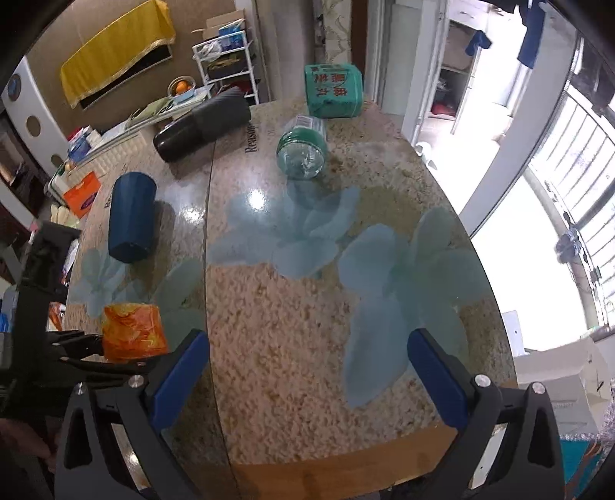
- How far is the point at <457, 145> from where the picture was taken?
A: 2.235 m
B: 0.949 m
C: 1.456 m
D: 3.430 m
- C
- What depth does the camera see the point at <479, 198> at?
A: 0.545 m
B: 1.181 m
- A
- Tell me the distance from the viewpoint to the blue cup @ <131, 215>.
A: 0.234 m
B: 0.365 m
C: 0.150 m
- A
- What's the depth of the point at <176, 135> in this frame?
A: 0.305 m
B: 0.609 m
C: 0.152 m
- A
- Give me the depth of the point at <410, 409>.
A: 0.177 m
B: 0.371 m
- A
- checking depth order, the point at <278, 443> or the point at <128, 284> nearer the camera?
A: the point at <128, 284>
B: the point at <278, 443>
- B
